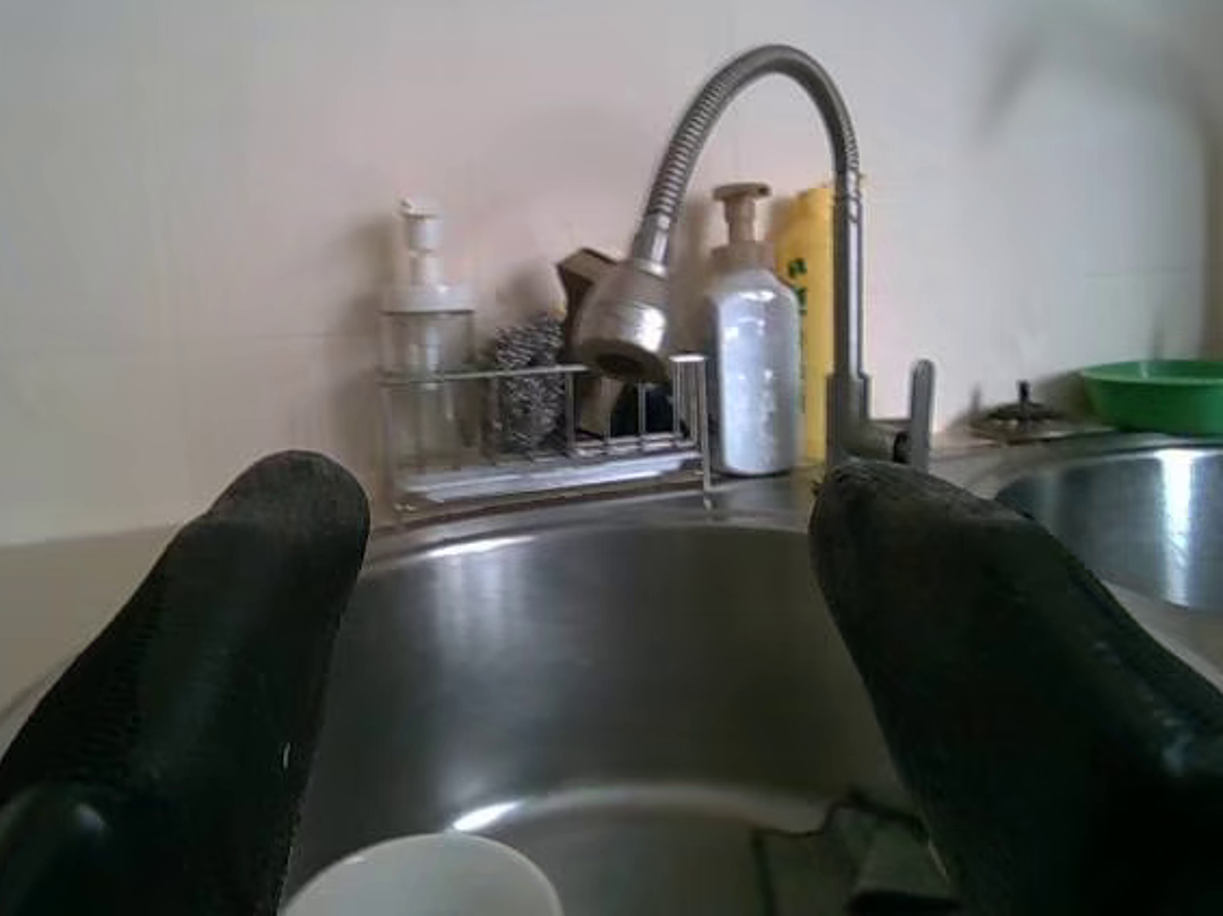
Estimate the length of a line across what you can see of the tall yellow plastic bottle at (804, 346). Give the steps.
Physical span ~ 17.7 cm
Endpoints: (804, 191), (804, 455)
Apparent span = 455 - 191 = 264 px
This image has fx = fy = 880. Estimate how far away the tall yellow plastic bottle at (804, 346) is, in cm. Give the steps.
Depth = focal length * physical span / apparent span = 880 * 17.7 / 264 = 59.0 cm
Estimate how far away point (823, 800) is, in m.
0.465
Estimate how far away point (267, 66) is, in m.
0.522
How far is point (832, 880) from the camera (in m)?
0.414
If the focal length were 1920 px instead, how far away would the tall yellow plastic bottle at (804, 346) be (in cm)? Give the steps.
Depth = focal length * physical span / apparent span = 1920 * 17.7 / 264 = 128.7 cm
